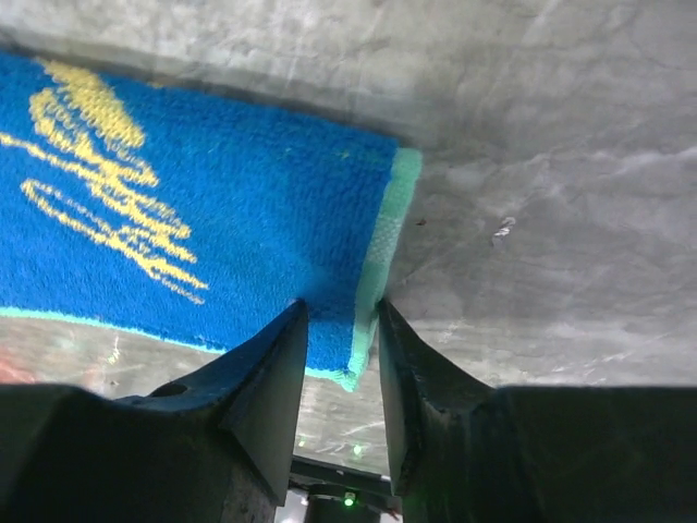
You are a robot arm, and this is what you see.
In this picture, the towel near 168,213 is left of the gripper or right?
left
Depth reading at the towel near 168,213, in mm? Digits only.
119
